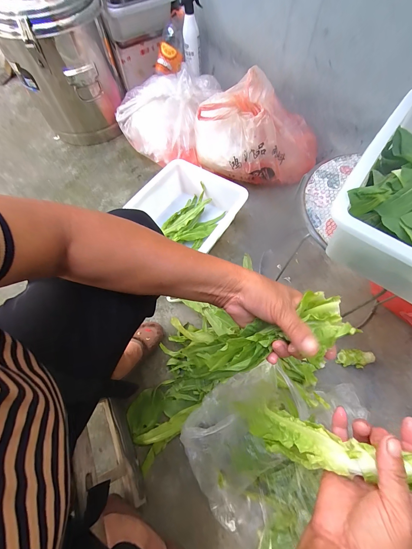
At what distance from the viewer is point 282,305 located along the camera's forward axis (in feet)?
0.85

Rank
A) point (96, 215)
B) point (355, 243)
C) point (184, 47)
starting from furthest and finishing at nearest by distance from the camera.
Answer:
1. point (184, 47)
2. point (355, 243)
3. point (96, 215)

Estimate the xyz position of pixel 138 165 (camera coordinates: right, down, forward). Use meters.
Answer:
(-0.250, -0.404, 0.909)

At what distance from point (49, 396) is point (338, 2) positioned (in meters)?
1.02

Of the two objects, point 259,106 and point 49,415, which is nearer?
point 49,415

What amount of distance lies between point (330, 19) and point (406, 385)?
3.168 feet

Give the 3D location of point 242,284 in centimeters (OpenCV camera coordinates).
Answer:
(4.1, 1.1, 28.0)

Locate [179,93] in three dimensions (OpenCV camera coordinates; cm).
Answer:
(-7.8, -54.4, 73.0)

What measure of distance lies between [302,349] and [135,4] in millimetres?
1045

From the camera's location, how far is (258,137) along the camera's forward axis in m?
0.71

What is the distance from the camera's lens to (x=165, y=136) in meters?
0.77

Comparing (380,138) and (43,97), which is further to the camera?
(43,97)

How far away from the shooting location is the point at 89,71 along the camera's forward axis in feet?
2.40

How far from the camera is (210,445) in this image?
0.46 metres

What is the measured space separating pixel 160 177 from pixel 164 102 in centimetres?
23.0

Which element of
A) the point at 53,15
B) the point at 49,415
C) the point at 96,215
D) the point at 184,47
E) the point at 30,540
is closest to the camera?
the point at 30,540

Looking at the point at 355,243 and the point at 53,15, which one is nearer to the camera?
the point at 355,243

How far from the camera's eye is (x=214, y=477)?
0.47m

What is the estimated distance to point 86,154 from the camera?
3.084 ft

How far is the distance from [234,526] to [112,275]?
0.56 metres

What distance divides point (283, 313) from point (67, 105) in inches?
43.72

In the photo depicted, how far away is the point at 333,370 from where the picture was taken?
0.61 metres

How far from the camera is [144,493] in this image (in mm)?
527
